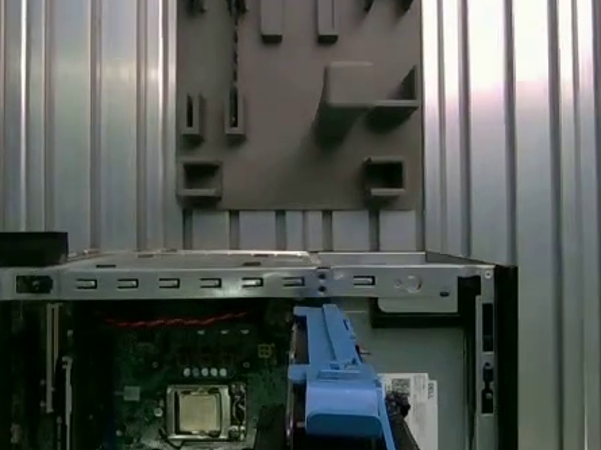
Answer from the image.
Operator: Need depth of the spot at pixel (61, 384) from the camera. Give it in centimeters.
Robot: 37.4 cm
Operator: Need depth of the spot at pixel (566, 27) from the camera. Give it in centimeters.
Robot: 46.0 cm
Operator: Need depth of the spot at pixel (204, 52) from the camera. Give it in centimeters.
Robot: 44.4 cm
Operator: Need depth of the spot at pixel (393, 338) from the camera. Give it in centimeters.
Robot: 30.0 cm
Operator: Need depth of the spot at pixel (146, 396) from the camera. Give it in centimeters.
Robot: 43.7 cm
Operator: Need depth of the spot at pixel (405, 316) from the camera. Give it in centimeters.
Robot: 29.0 cm
